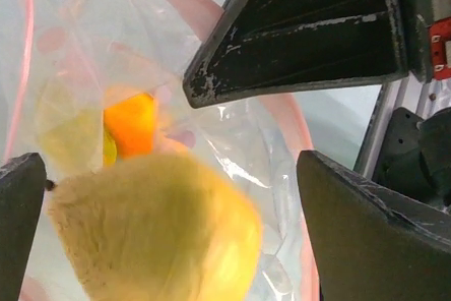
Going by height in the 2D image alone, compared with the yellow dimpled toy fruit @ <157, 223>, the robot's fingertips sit higher.
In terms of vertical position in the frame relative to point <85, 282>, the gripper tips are further up.
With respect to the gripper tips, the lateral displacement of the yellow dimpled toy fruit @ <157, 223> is 4 millimeters left.
